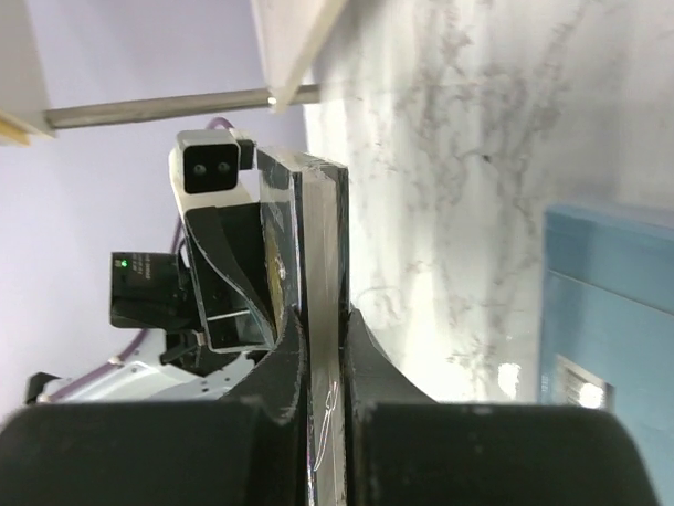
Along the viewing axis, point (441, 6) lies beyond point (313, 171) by 0.157 m.
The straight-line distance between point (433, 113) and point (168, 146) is 0.542 m.
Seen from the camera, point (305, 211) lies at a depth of 0.118 m.
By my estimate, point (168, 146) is 0.717 m from the camera.
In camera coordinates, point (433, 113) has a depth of 0.310 m.
